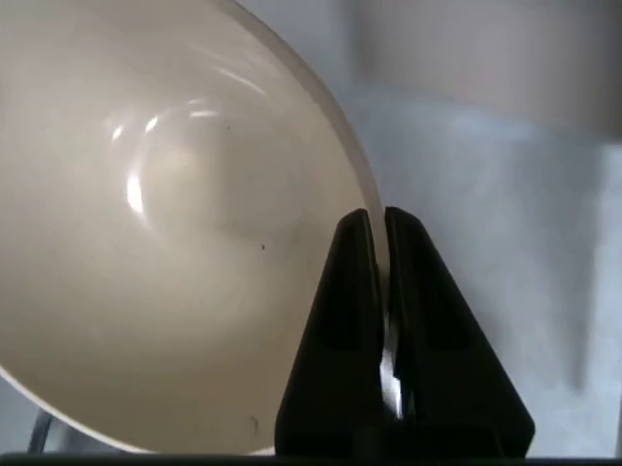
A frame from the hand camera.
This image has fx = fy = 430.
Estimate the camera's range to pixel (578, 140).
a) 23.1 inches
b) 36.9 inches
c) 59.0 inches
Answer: a
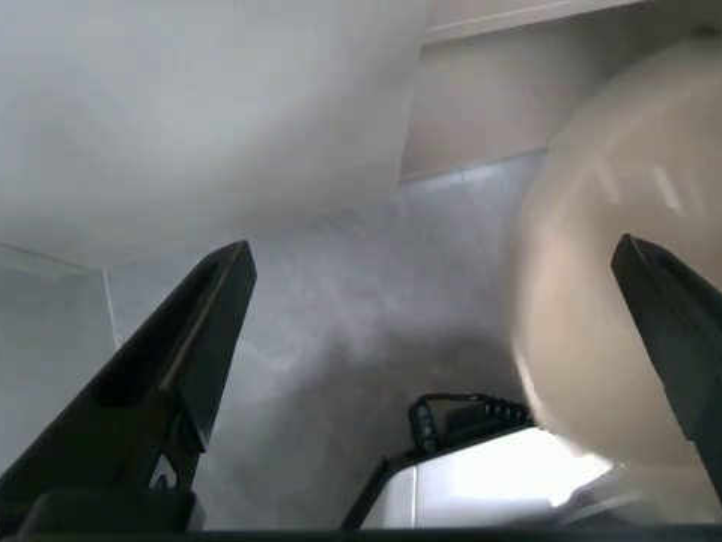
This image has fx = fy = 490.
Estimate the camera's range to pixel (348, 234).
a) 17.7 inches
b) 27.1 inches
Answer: b
